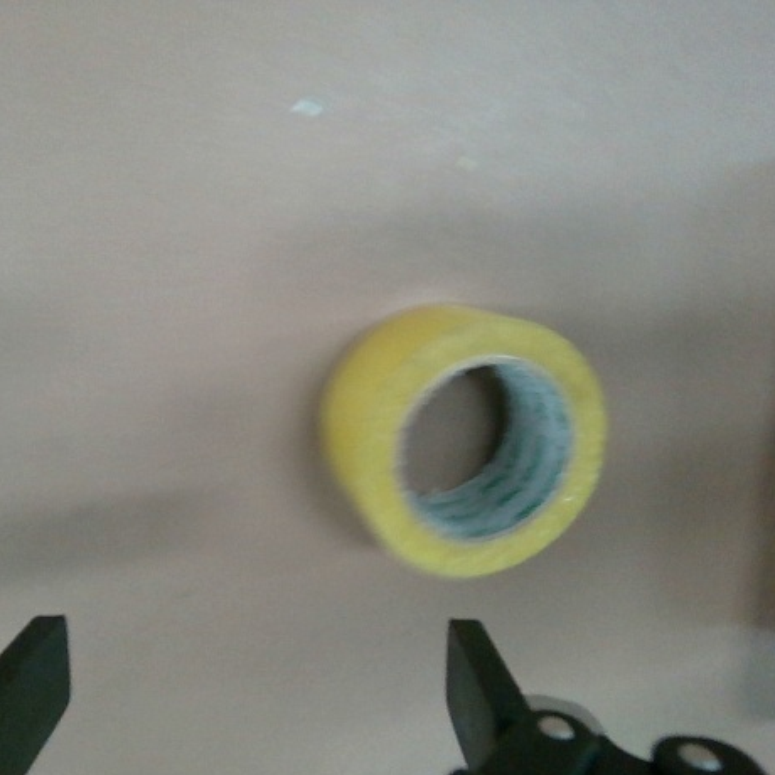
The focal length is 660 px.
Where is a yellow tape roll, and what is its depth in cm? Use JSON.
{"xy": [474, 529], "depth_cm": 27.5}
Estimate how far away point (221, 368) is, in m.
0.273
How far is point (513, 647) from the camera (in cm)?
35.2
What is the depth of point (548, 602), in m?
0.349
